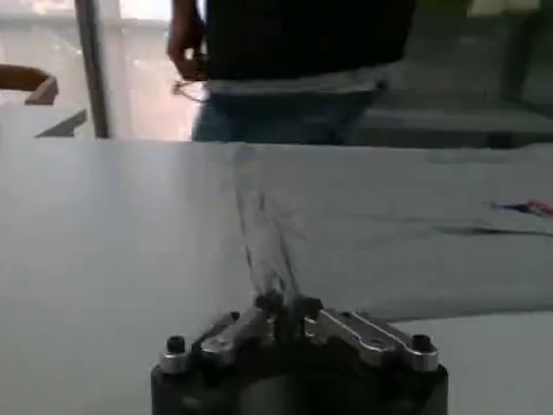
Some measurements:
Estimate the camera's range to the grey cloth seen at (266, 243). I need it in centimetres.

28.8

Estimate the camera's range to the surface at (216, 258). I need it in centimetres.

26.9

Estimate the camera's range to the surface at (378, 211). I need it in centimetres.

35.2

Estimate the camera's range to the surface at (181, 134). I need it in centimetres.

164.9

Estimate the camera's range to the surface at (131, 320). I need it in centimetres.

20.7

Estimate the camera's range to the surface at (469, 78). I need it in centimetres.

141.2

